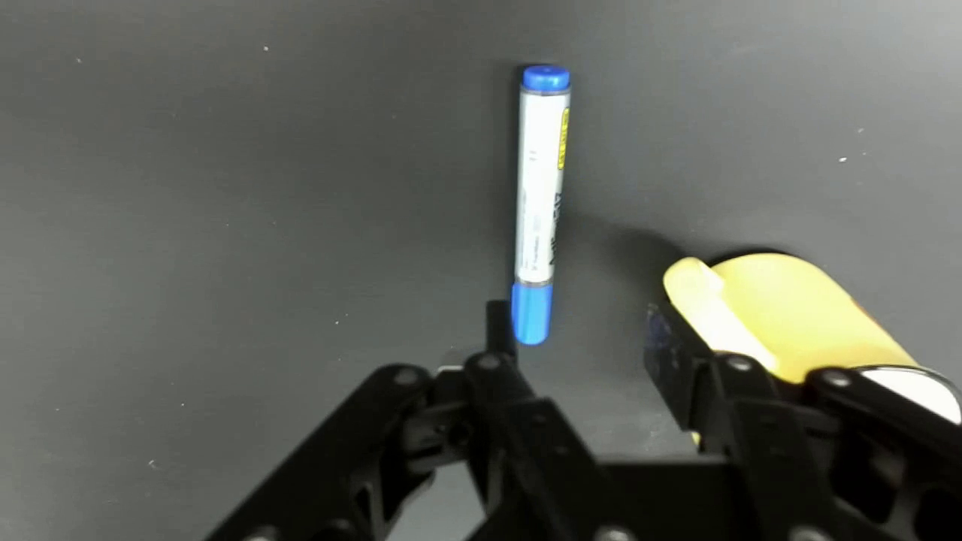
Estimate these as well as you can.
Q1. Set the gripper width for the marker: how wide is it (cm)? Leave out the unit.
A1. 2.0

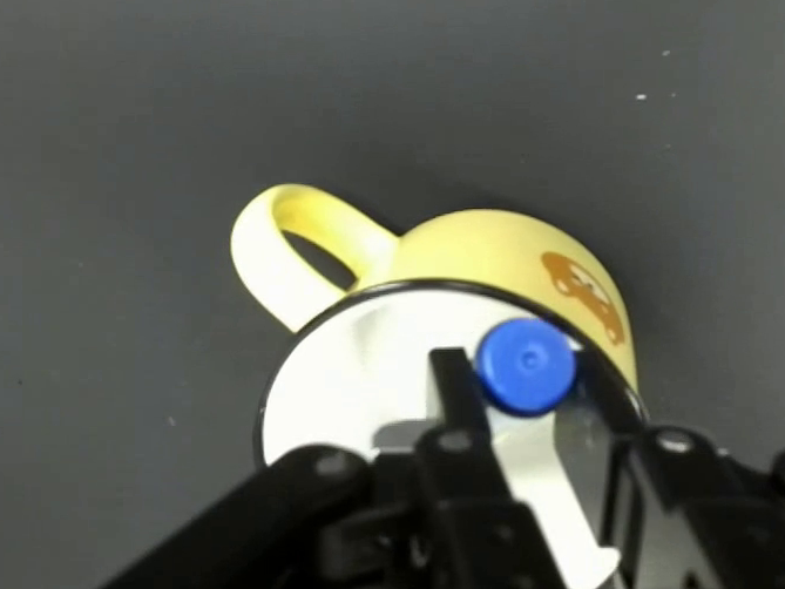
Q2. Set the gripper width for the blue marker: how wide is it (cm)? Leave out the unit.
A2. 1.9

